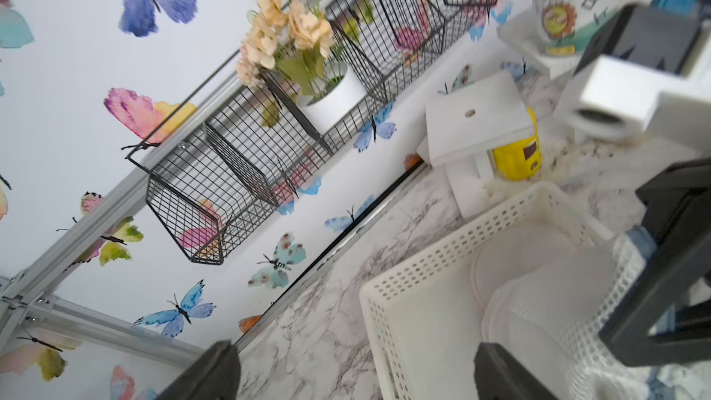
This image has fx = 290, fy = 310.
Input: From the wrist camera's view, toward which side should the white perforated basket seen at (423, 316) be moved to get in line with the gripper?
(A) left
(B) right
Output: (A)
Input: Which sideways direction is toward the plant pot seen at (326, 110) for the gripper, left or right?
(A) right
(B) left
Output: (B)
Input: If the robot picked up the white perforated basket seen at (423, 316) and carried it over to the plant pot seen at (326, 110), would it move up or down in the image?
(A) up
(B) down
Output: (A)
